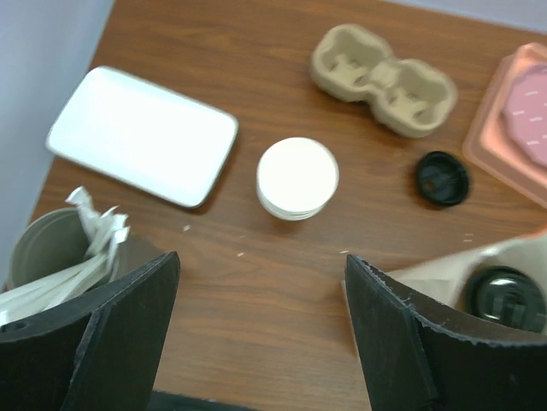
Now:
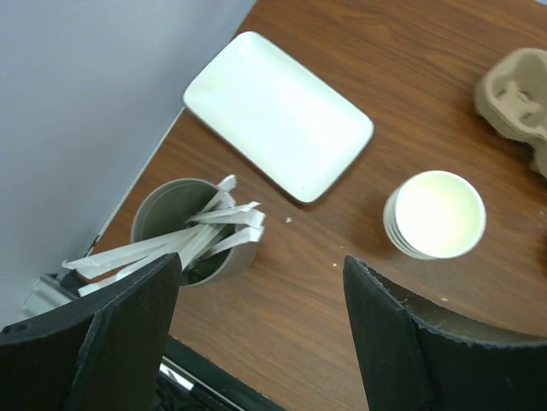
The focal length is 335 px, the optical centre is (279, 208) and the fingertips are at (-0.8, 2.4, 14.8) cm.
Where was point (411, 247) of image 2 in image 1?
[287, 212]
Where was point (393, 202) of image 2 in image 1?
[259, 178]
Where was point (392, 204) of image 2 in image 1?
[258, 180]
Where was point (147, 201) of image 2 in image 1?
[17, 247]
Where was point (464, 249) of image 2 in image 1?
[328, 197]
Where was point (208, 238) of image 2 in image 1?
[96, 265]
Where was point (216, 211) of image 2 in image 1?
[96, 233]
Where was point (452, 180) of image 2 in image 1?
[301, 143]
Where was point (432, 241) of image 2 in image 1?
[300, 199]
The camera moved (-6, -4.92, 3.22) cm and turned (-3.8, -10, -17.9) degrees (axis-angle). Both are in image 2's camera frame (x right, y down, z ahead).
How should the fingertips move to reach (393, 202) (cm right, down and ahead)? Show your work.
In image 1: (259, 178)
Lens distortion: small
Without the rotation = (259, 178) rotated by (3.8, 10, 17.9) degrees = (331, 160)
Shift in x = 331 − 393 = -62 px
Pixels from centre = 331 − 279 = 52 px
Depth = (focal length × move right − pixels from centre × move ahead) ÷ shift = (335 × (-6) − 52 × 3.22) ÷ (-62) = (-2010 − 167.44) ÷ (-62) = -2177.44 ÷ (-62) = 35.1 cm
Right of the camera = (x − centre x) × depth ÷ focal length = (393 − 279) × 35.1 ÷ 335 = 11.9 cm
Down from the camera = (y − centre y) × depth ÷ focal length = (202 − 208) × 35.1 ÷ 335 = -0.6 cm
Offset = (right, down, depth) − fingertips = (11.9, -0.6, 35.1) − (-0.8, 2.4, 14.8) = (12.7, -3.0, 20.3) cm
Would the fingertips close on that exact spot? no
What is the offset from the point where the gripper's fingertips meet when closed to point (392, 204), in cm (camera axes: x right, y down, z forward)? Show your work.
In image 1: (258, 180)
Lens distortion: small
Without the rotation = (258, 180) rotated by (3.8, 10, 17.9) degrees = (329, 161)
Shift in x = 329 − 392 = -63 px
Pixels from centre = 329 − 279 = 50 px
Depth = (focal length × move right − pixels from centre × move ahead) ÷ shift = (335 × (-6) − 50 × 3.22) ÷ (-63) = (-2010 − 161) ÷ (-63) = -2171 ÷ (-63) = 34.5 cm
Right of the camera ≈ 11.8 cm
Down from the camera ≈ -0.4 cm
Offset = (right, down, depth) − fingertips = (11.8, -0.4, 34.5) − (-0.8, 2.4, 14.8) = (12.6, -2.8, 19.7) cm
Would the fingertips close on that exact spot? no
